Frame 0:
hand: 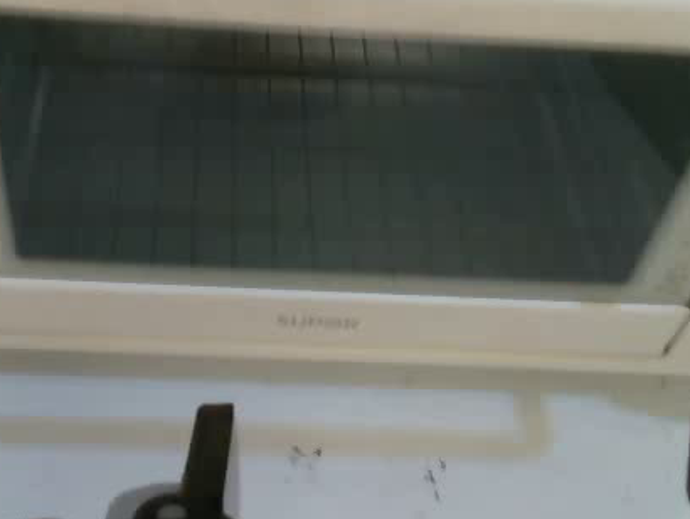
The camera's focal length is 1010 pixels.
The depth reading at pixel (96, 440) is 54.4 cm.
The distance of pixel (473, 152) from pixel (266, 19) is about 20.3 cm.
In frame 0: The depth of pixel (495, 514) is 54.3 cm.
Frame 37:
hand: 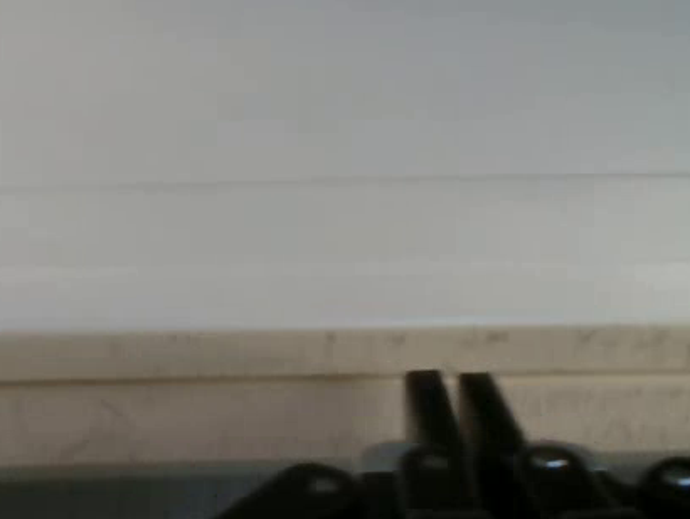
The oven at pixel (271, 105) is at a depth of 30.1 cm.
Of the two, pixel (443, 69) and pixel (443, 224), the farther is pixel (443, 69).
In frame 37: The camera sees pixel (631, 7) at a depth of 35.9 cm.
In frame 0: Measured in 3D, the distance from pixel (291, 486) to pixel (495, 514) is 10.7 cm.
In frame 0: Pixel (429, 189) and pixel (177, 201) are 13.1 cm apart.
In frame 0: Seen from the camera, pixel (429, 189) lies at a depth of 53.5 cm.
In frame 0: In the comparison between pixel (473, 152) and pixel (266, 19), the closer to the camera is pixel (266, 19).
